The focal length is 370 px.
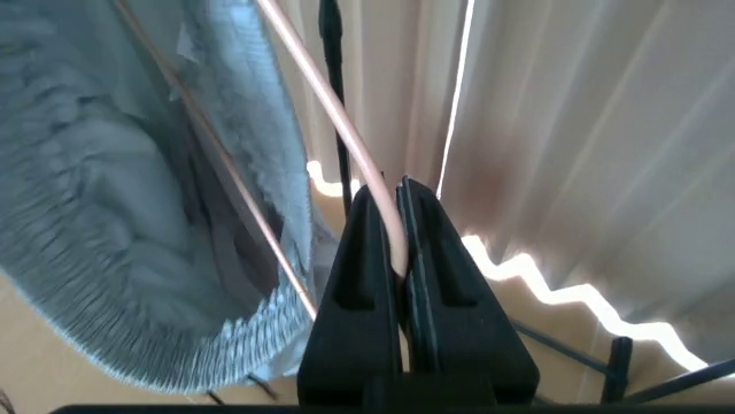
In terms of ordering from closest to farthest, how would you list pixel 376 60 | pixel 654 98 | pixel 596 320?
1. pixel 654 98
2. pixel 376 60
3. pixel 596 320

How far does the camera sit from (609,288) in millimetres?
1060

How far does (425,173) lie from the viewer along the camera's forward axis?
3.425ft

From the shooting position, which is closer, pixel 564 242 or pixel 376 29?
pixel 376 29

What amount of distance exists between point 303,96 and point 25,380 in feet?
3.647

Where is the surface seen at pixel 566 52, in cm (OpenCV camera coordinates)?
(34.2, -26.7, 63.4)

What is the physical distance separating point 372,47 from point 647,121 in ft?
1.776

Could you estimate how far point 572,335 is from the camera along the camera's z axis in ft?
3.389

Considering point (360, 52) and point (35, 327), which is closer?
point (360, 52)

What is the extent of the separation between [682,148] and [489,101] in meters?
0.351

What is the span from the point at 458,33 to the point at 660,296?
89.0 cm

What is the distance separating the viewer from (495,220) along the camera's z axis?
1.088 m

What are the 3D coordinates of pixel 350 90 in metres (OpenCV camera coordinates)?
(-0.039, -0.302, 0.956)

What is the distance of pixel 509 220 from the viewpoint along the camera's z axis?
105.3cm

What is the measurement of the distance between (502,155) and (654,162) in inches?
11.32

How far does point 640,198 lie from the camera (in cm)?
79.3

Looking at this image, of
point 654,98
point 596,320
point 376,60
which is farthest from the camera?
point 596,320

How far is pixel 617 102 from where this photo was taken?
0.656 metres

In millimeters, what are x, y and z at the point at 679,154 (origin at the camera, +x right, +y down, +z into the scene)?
(574, -100, 682)

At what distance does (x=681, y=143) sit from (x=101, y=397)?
1467 millimetres

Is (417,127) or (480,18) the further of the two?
(417,127)

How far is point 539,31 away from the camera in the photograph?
0.624 m

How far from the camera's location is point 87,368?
3.464 feet
